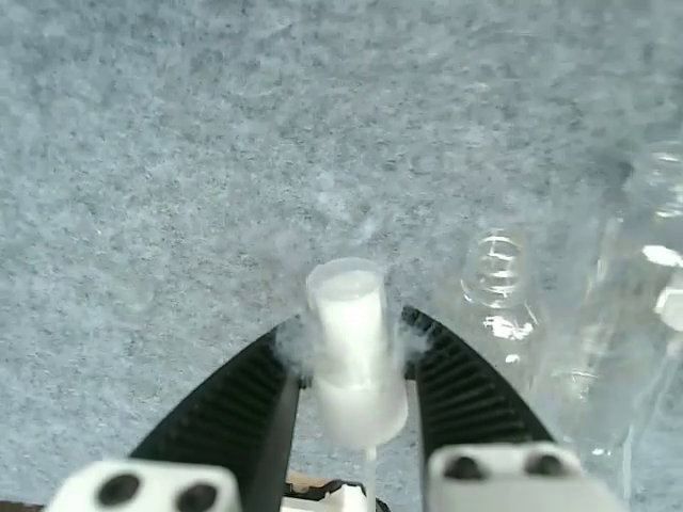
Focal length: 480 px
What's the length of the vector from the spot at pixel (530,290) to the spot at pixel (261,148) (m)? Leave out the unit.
0.111
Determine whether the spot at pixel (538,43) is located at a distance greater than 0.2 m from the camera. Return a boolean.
false
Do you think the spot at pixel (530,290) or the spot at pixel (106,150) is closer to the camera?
spot at pixel (106,150)
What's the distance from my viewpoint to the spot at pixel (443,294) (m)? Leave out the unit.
0.185
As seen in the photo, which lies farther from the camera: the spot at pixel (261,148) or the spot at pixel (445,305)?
spot at pixel (445,305)
